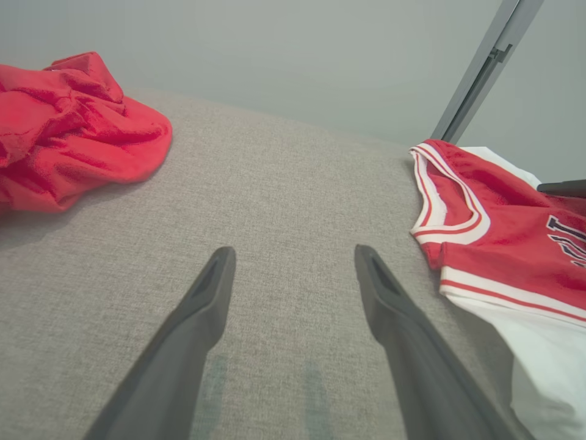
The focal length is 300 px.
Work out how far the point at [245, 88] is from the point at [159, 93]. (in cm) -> 29.7 cm
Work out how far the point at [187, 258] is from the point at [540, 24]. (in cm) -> 75.6 cm
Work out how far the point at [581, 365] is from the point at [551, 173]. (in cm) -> 77.9 cm
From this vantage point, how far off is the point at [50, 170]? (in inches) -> 6.6 in
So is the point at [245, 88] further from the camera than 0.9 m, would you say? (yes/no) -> no
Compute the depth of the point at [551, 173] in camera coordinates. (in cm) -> 72.3 cm
